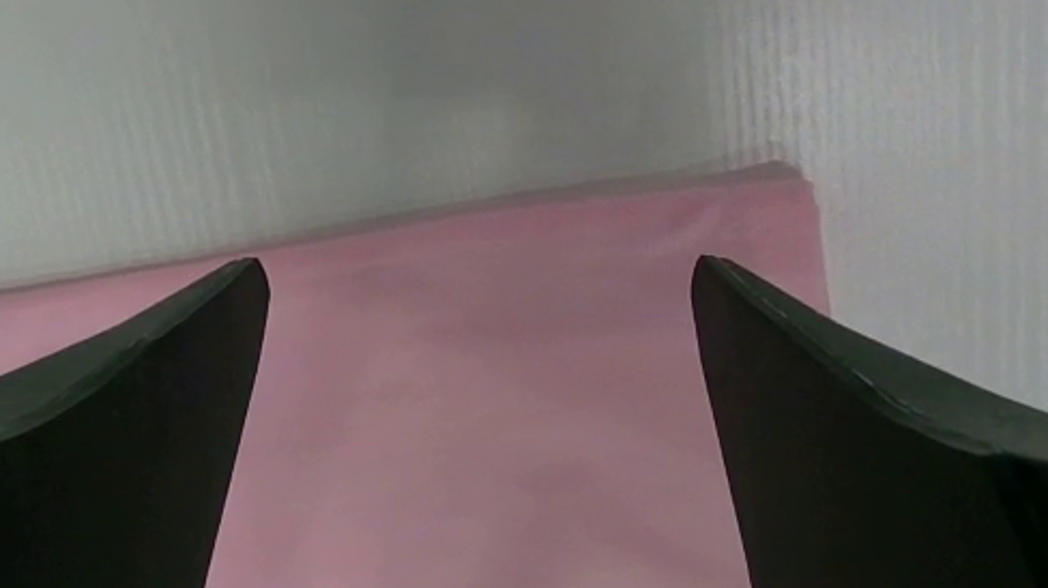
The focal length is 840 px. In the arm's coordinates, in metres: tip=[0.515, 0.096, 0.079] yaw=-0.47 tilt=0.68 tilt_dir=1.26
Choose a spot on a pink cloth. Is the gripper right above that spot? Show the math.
Pink cloth: at (477, 494)
Going straight down, the gripper lands at: (511, 194)
Offset right in the picture ~ -0.010 m
Offset up in the picture ~ -0.088 m
Picture right, in the arm's axes = (cos(yaw), sin(yaw)) = (cos(-0.47), sin(-0.47)) = (0.892, -0.453)
Picture up, in the arm's axes = (-sin(yaw), cos(yaw)) = (0.453, 0.892)
Move = offset right * picture right + offset up * picture up = -0.010 * (0.892, -0.453) + (-0.088) * (0.453, 0.892) = (-0.049, -0.074) m
Goal = tip + move = (0.515, 0.096) + (-0.049, -0.074) = (0.466, 0.022) m
Distance to move = sqrt((-0.049)**2 + (-0.074)**2) = 0.089 m
Lined up (within 0.02 m)? 0.089 >= 0.02, so no
